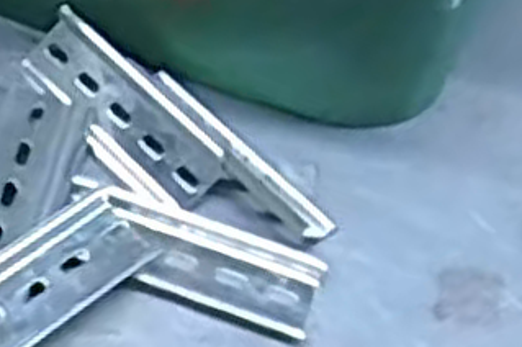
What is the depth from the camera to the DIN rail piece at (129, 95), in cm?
47.8
